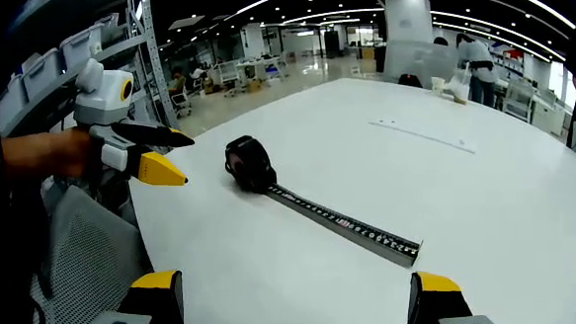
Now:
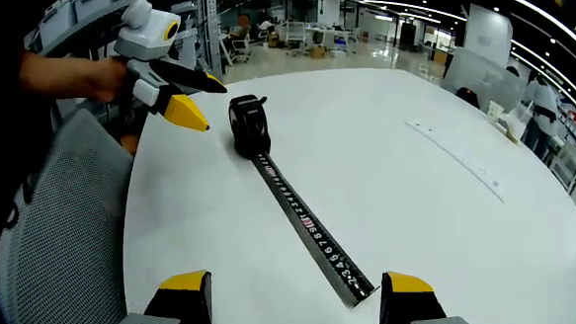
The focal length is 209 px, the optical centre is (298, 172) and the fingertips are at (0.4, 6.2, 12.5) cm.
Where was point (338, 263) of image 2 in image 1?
[384, 240]
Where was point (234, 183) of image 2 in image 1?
[261, 217]
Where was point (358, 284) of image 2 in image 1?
[407, 247]
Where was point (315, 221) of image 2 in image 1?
[349, 220]
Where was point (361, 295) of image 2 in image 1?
[413, 254]
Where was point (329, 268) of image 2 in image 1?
[378, 247]
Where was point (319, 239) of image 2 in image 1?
[360, 231]
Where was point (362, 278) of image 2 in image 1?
[406, 242]
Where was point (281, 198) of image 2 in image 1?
[311, 215]
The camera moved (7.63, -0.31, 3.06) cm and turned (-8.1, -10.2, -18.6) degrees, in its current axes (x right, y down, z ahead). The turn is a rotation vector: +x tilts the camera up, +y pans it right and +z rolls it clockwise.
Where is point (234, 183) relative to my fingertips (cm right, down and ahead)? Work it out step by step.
Match in image 1: (261, 217)
Lens distortion: small
With the camera's turn undone = (261, 217) rotated by (8.1, 10.2, 18.6) degrees = (291, 179)
Shift in x = 291 − 234 = 57 px
Pixels from centre = 291 − 298 = -7 px
Depth = (focal length × move right − pixels from centre × move ahead) / shift = (209 × 7.63 − (-7) × 3.06) / 57 = (1594.67 − (-21.42)) / 57 = 1616.09 / 57 = 28.4 cm
Right of the camera ≈ -8.9 cm
Down from the camera ≈ 1.5 cm
From the fingertips = (right, down, depth) − fingertips = (-8.9, 1.5, 28.4) − (0.4, 6.2, 12.5) = (-9.3, -4.7, 15.9) cm
Between the fingers? no
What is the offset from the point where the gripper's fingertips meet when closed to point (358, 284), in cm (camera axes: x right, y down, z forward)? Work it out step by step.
Match in image 1: (407, 247)
Lens distortion: too large to triangulate
Depth ≈ 16.7 cm
Right of the camera ≈ 5.6 cm
Down from the camera ≈ 10.3 cm
From the fingertips = (right, down, depth) − fingertips = (5.6, 10.3, 16.7) − (0.4, 6.2, 12.5) = (5.2, 4.1, 4.2) cm
Between the fingers? no
